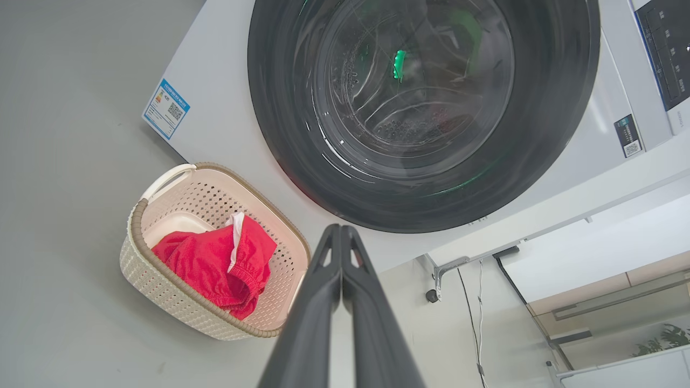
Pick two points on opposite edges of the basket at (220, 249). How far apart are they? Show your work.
True size ≈ 22.4 cm
Edges: (174, 316), (259, 194)
Size in pixels = √((259 - 174)² + (316 - 194)²) = 149 px
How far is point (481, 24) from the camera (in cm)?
33.1
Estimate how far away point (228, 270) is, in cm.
41.8
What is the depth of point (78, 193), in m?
0.33
